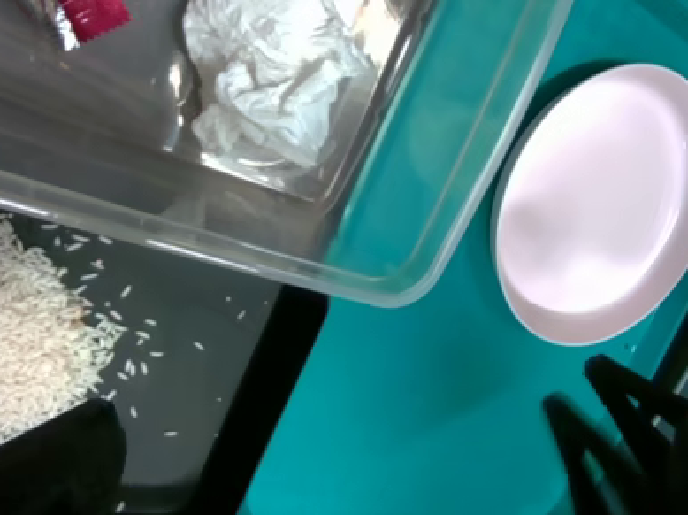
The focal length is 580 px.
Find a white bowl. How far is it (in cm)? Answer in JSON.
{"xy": [612, 170], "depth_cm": 38.0}
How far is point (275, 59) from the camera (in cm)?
21.7
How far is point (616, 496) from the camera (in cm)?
25.1
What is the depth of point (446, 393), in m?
0.383
